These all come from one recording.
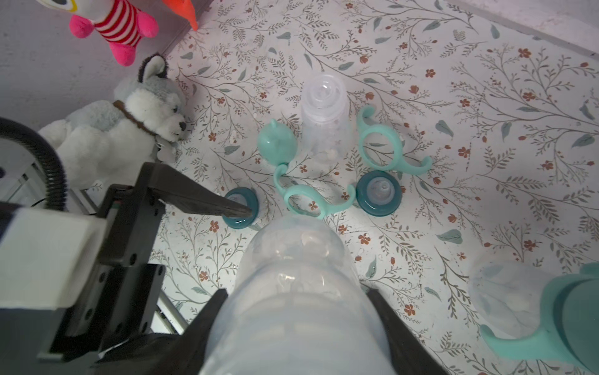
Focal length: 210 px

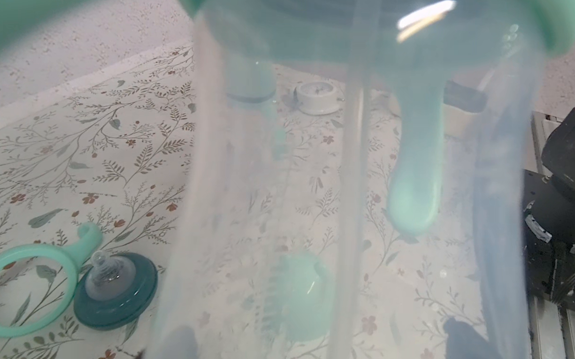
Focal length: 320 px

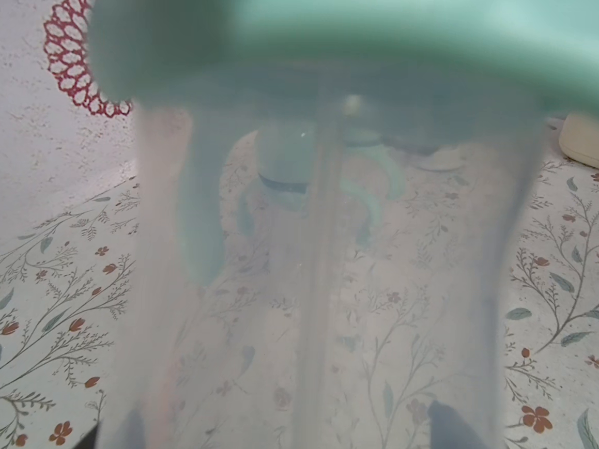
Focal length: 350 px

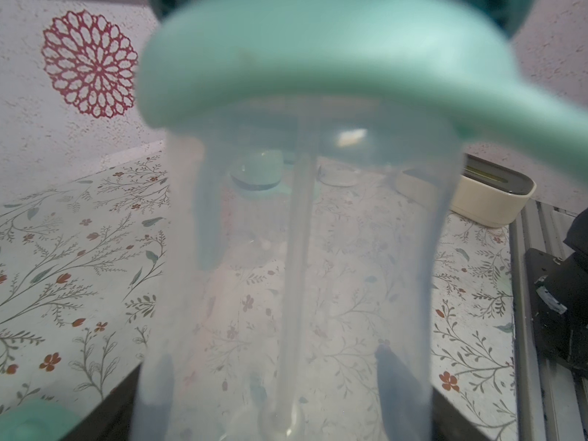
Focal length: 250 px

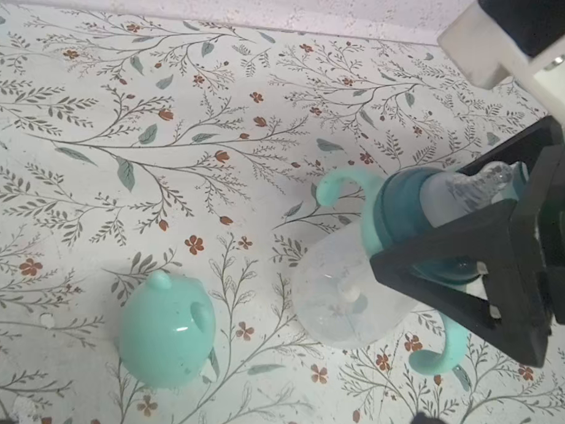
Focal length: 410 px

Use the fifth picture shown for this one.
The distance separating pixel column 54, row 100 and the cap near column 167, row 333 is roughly 10 in.
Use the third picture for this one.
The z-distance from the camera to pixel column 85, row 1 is 19 in.
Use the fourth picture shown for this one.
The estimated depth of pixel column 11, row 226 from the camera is 14 in.
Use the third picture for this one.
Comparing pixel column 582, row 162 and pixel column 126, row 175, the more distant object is pixel column 126, row 175.
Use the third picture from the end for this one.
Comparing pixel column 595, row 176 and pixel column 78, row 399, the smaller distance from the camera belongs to pixel column 78, row 399.
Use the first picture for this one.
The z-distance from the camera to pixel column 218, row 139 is 16 in.
